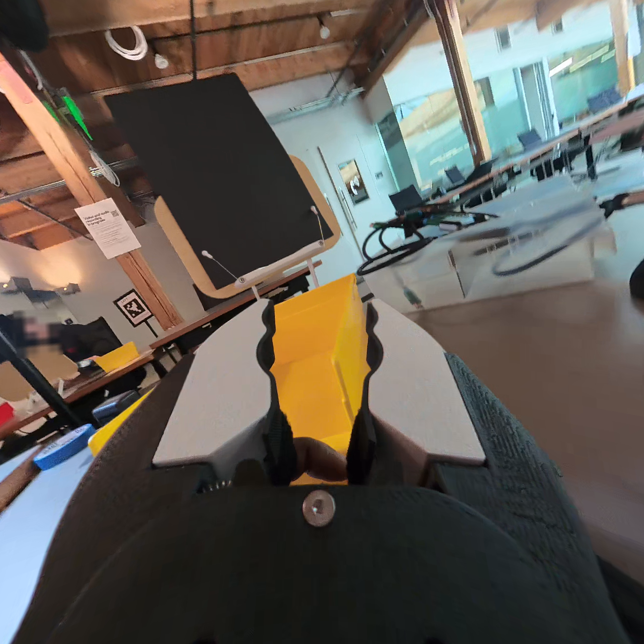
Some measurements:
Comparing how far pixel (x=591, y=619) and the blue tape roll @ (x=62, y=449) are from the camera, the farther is the blue tape roll @ (x=62, y=449).
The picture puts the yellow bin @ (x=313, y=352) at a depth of 0.45m.
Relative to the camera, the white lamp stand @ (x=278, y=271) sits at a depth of 0.57m.
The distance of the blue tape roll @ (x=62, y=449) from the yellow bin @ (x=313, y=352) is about 0.51m.
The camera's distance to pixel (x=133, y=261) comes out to 2.38m.
